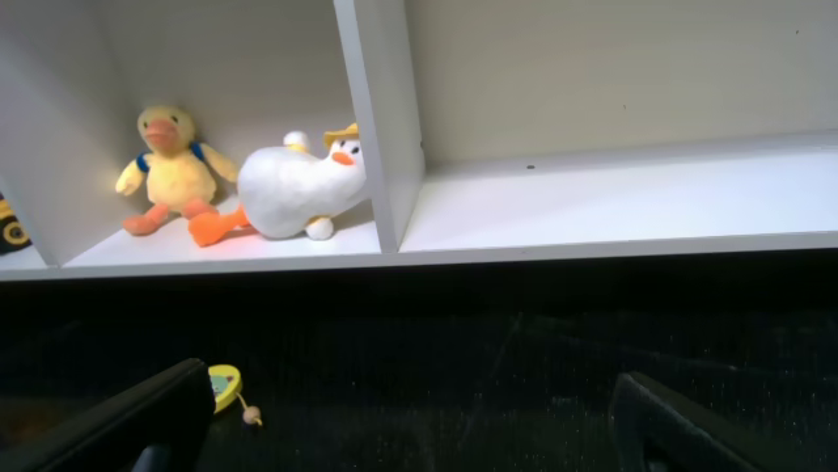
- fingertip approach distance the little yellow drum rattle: 17.2 cm.
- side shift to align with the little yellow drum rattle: Left by 15.6 cm.
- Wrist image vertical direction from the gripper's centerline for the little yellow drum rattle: Down.
